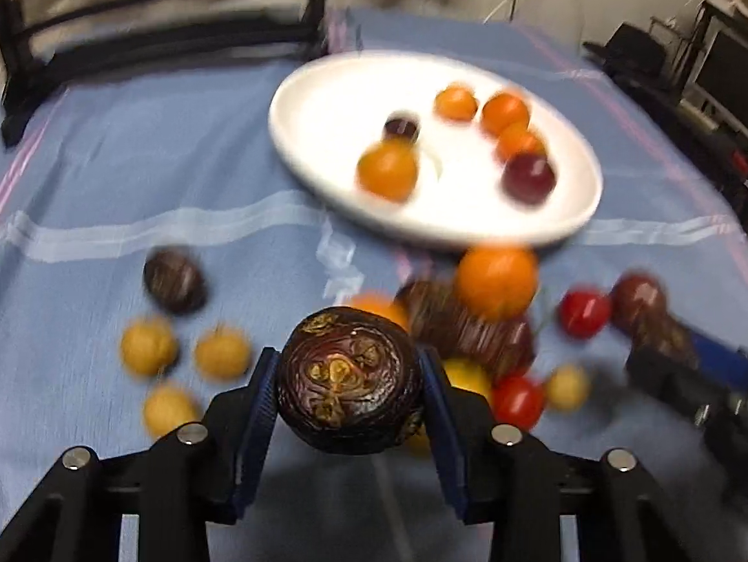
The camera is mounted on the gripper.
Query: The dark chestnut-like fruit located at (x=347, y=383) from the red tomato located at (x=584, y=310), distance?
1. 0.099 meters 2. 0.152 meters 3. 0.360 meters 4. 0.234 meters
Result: 2
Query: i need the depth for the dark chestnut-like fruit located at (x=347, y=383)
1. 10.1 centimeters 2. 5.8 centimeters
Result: 1
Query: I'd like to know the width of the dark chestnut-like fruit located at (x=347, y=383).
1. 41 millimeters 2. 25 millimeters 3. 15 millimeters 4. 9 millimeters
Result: 1
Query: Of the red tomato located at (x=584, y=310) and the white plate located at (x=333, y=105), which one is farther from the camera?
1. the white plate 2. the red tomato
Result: 1
